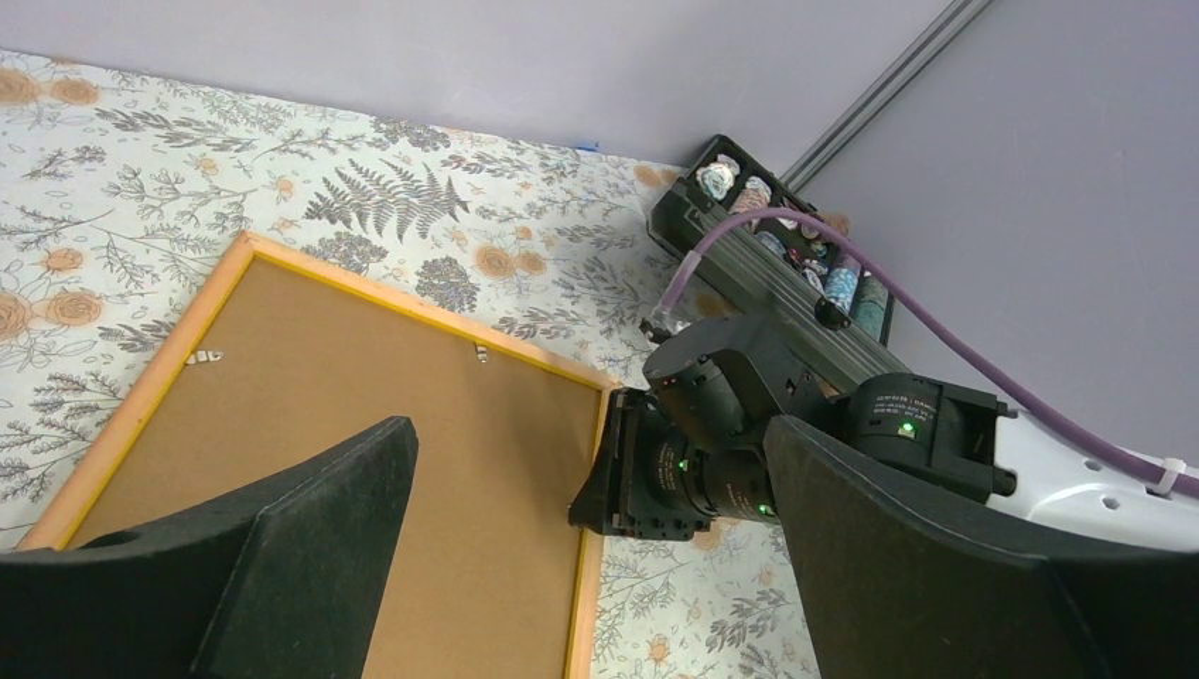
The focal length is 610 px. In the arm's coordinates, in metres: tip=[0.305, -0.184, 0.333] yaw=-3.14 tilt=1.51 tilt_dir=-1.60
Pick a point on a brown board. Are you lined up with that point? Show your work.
Brown board: at (331, 364)
Where the gripper would land, going straight down: (357, 639)
Offset right in the image ≈ -0.063 m
Offset up in the image ≈ 0.185 m
Image right, in the arm's axes = (cos(yaw), sin(yaw)) = (cos(-3.14), sin(-3.14)) = (-1.000, -0.002)
Image up, in the arm's axes = (-sin(yaw), cos(yaw)) = (0.002, -1.000)
Move = offset right * image right + offset up * image up = -0.063 * (-1.000, -0.002) + 0.185 * (0.002, -1.000) = (0.063, -0.185) m
Goal = tip + move = (0.305, -0.184) + (0.063, -0.185) = (0.368, -0.369) m
Length of the move = sqrt(0.063^2 + (-0.185)^2) = 0.195 m
Lined up (within 0.02 m)? 0.195 >= 0.02, so no
